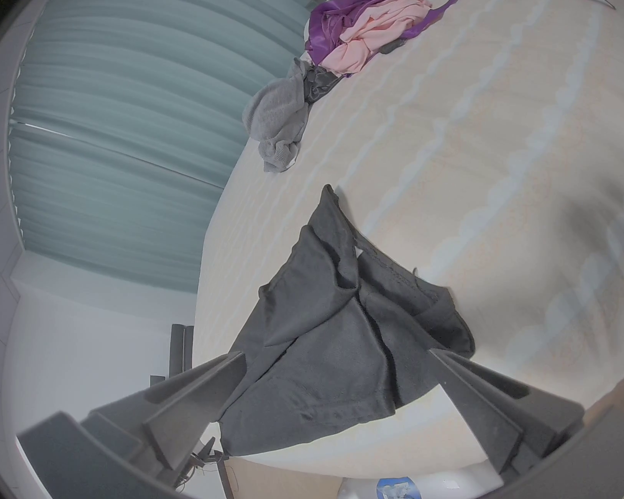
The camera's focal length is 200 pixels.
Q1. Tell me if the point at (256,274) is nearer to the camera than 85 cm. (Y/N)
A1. Y

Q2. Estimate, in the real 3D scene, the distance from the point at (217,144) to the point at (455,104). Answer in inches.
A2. 65.7 in

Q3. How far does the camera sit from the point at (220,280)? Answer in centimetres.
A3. 64.7 cm

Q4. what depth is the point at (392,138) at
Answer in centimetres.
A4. 18.5 cm

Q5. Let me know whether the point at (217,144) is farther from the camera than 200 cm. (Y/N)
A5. N

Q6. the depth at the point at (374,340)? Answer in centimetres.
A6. 13.5 cm

